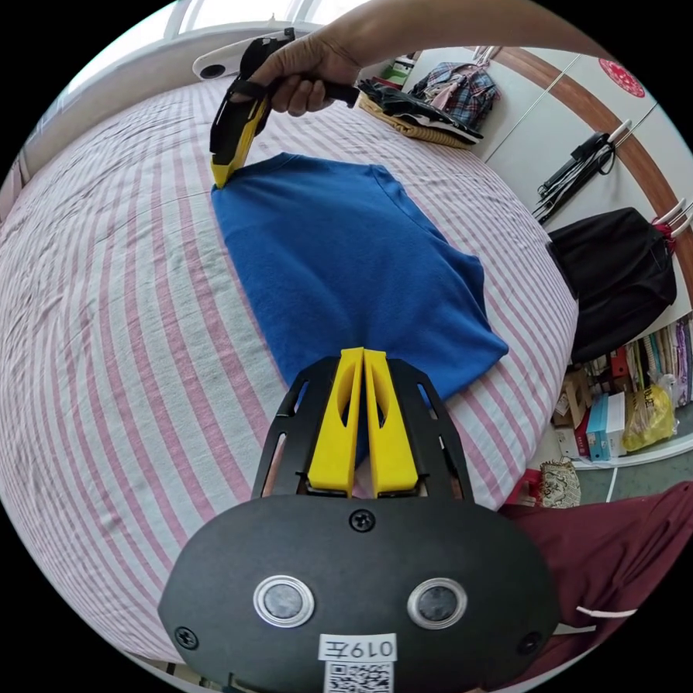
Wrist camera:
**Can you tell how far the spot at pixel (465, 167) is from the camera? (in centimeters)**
about 48.7 centimeters

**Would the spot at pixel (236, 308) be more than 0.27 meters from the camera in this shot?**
no

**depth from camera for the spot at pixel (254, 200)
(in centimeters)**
about 21.2 centimeters

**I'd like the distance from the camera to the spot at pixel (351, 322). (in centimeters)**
about 19.9 centimeters

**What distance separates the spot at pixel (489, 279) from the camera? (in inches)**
about 12.2 inches

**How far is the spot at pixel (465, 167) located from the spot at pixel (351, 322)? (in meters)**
about 0.718 meters

